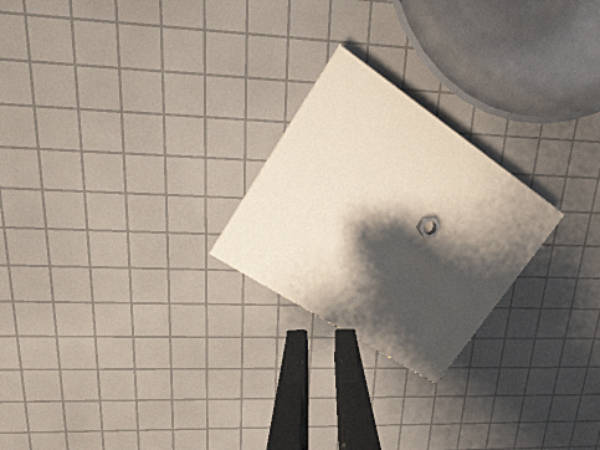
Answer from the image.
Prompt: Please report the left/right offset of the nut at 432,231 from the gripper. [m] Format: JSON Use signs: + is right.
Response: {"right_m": 0.06}

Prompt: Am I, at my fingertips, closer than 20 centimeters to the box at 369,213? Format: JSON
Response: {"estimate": true}

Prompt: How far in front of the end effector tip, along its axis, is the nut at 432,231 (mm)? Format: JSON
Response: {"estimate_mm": 83}

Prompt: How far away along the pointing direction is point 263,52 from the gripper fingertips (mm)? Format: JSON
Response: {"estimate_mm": 139}

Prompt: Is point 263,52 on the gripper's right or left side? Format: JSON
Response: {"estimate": "left"}

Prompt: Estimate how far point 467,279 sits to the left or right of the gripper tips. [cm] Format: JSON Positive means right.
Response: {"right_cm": 8}

